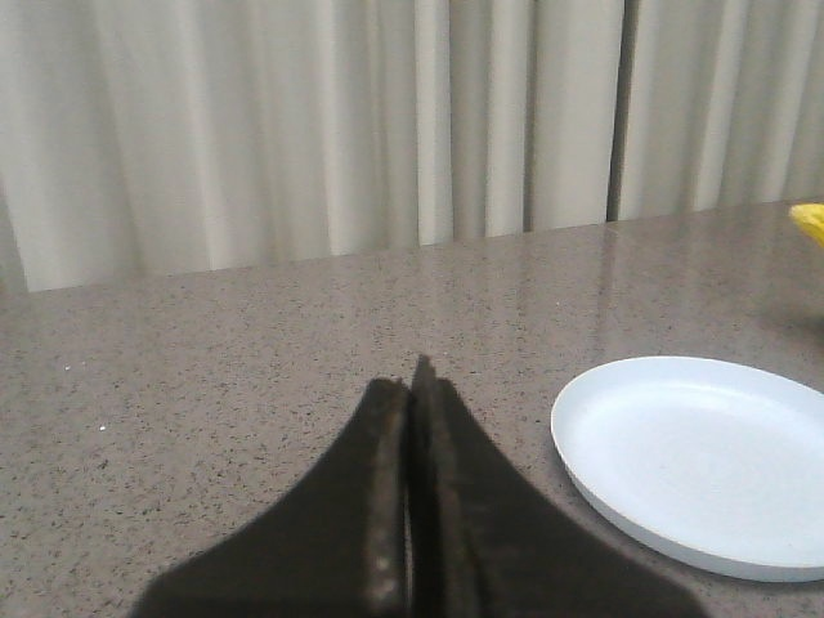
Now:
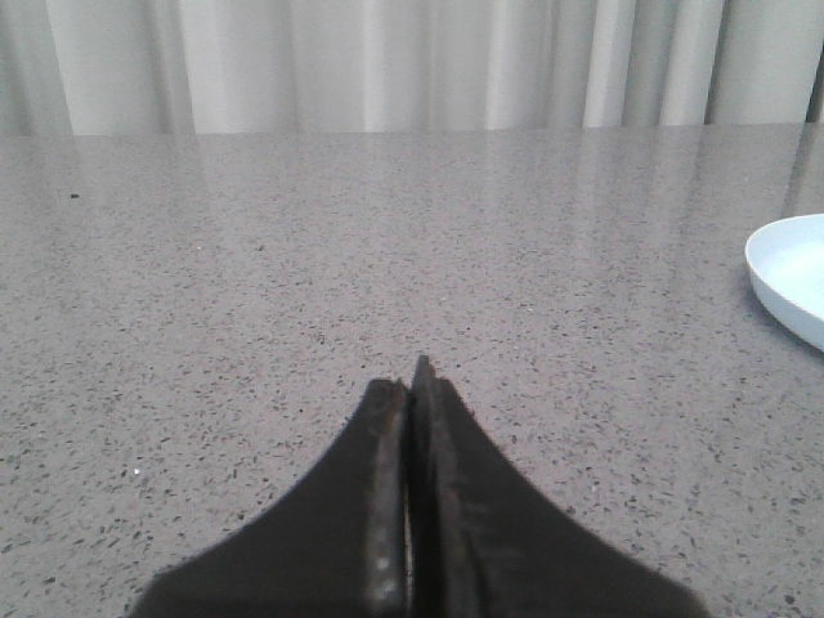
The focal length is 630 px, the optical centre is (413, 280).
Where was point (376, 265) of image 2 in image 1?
[224, 475]
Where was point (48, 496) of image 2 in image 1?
out of view
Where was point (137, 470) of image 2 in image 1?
out of view
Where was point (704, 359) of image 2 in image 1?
hidden
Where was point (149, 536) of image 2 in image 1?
out of view
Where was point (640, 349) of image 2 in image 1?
hidden
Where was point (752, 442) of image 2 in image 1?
out of view
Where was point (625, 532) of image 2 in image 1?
out of view
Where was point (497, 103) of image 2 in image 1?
[338, 233]
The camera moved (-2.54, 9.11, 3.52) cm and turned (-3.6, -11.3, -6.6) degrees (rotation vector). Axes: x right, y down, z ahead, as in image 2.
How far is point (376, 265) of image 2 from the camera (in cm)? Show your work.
Same point in image 1: (224, 475)
Lens distortion: small
Without the rotation = (224, 475) rotated by (3.6, 11.3, 6.6) degrees = (338, 411)
Shift in y = 411 - 265 = 146 px
Pixels from centre = 411 - 280 = 131 px
Depth = (focal length × move down - pixels from centre × move ahead) / shift = (630 × 9.11 - 131 × 3.52) / 146 = (5739.3 - 461.12) / 146 = 5278.18 / 146 = 36.2 cm
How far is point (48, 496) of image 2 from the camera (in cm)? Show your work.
Same point in image 1: out of view, so can't triangulate
Depth ≈ 20.5 cm
